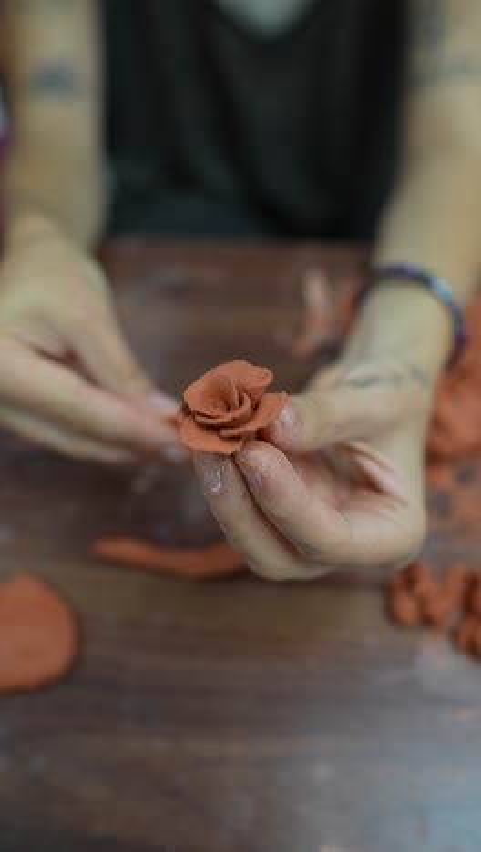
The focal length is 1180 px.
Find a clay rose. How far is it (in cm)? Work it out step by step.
Location: (228, 408)
Opposite edges: (181, 439), (272, 375)
Span in pixels = sqrt((272 - 181)^2 + (439 - 375)^2) = 111 px
Physical span ≈ 3.9 cm
Depth = focal length * physical span / span in pixels = 1180 * 3.9 / 111 = 41.5 cm
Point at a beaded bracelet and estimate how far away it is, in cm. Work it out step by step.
Location: (436, 292)
Opposite edges: (387, 264), (467, 334)
Span in pixels = sqrt((467 - 387)^2 + (334 - 264)^2) = 106 px
Physical span ≈ 5.5 cm
Depth = focal length * physical span / span in pixels = 1180 * 5.5 / 106 = 61.2 cm
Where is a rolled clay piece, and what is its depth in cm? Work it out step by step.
Location: (172, 557)
Opposite edges: (92, 548), (243, 565)
Span in pixels = sqrt((243 - 92)^2 + (565 - 548)^2) = 152 px
Physical span ≈ 7.5 cm
Depth = focal length * physical span / span in pixels = 1180 * 7.5 / 152 = 58.2 cm
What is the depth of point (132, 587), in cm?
57.6
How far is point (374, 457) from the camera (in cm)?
52.2
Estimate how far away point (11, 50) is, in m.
0.755
